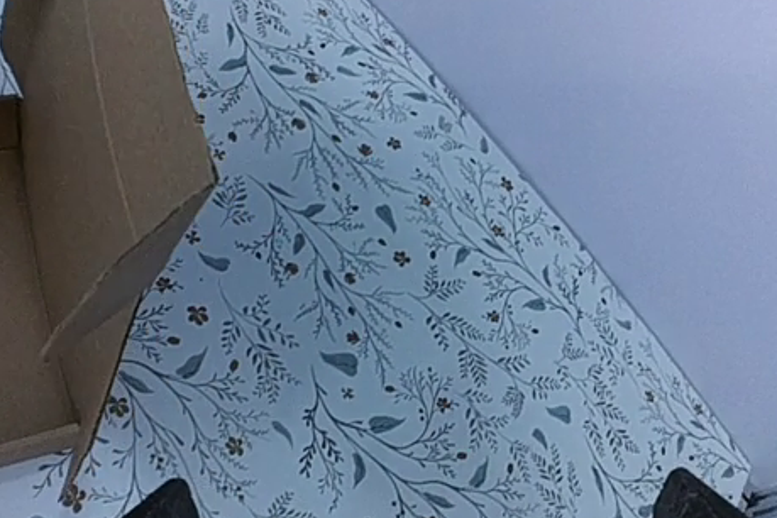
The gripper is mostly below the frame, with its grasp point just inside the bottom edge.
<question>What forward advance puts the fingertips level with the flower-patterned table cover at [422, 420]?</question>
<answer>284 mm</answer>
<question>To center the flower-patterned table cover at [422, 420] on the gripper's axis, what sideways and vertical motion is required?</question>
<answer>3 mm right and 261 mm down</answer>
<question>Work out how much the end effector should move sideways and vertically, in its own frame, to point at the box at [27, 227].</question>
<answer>302 mm left and 80 mm down</answer>
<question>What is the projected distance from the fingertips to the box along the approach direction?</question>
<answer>277 mm</answer>
